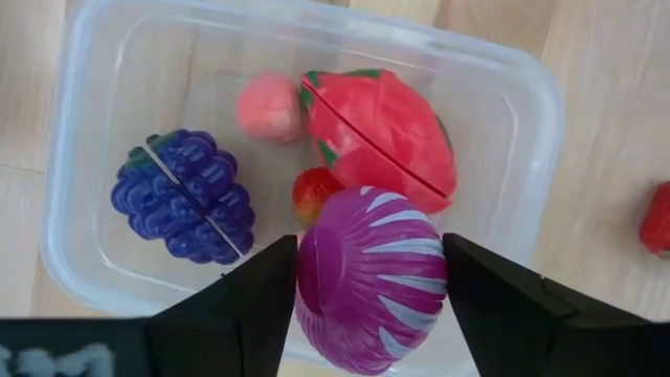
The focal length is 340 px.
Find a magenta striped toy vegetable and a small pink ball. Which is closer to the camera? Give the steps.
Magenta striped toy vegetable: at (371, 274), depth ~ 8.8 cm
Small pink ball: at (270, 107), depth ~ 13.5 cm
Comparison: 8.8 < 13.5
Closer: magenta striped toy vegetable
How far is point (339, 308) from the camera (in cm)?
9.1
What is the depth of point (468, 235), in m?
0.167
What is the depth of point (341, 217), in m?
0.098
